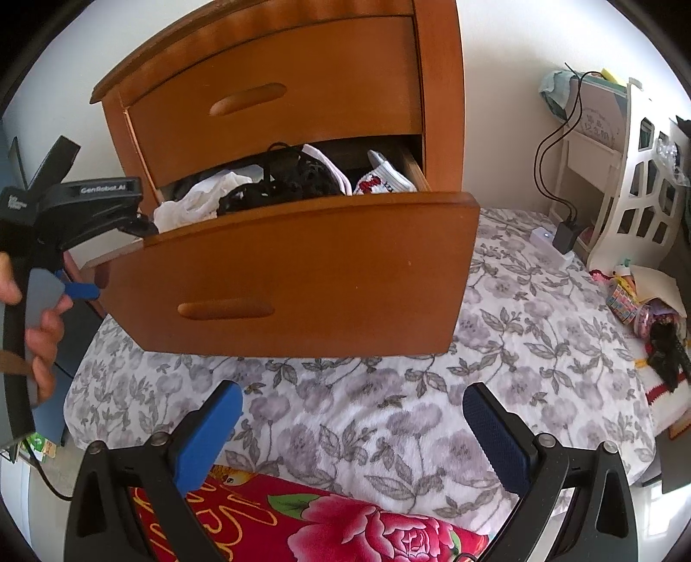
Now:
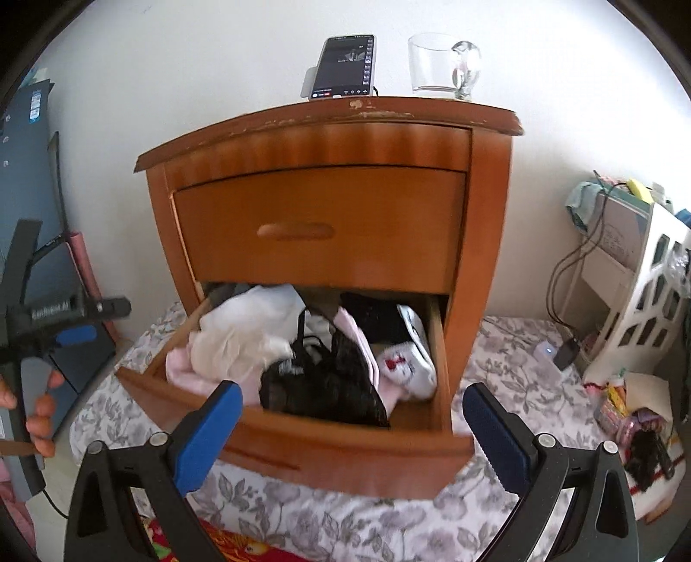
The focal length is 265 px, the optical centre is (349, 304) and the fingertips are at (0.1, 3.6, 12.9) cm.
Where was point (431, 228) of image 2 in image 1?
[385, 66]
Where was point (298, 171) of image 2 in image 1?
[245, 45]
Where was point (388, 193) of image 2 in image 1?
[336, 41]
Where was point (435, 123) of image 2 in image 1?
out of view
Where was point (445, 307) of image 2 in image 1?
[419, 151]
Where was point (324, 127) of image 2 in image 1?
[265, 3]
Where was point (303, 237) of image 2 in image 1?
[255, 102]
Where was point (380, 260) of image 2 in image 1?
[337, 106]
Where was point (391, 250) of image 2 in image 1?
[348, 93]
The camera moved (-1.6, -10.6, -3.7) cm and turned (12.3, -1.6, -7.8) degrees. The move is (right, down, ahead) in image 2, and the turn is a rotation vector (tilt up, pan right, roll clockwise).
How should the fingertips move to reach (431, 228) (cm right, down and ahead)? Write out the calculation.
Match in image 1: (385, 66)
Lens distortion: too large to triangulate
Estimated depth ≈ 26.9 cm
Right of the camera ≈ 8.8 cm
Down from the camera ≈ -8.2 cm
From the fingertips = (right, down, depth) − fingertips = (8.8, -8.2, 26.9) − (0.1, 3.6, 12.9) = (8.7, -11.8, 14.0) cm
Between the fingers? no
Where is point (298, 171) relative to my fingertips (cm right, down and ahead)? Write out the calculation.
Match in image 1: (245, 45)
Lens distortion: too large to triangulate
Estimated depth ≈ 25.6 cm
Right of the camera ≈ -5.5 cm
Down from the camera ≈ -14.3 cm
From the fingertips = (right, down, depth) − fingertips = (-5.5, -14.3, 25.6) − (0.1, 3.6, 12.9) = (-5.6, -17.9, 12.7) cm
Between the fingers? no
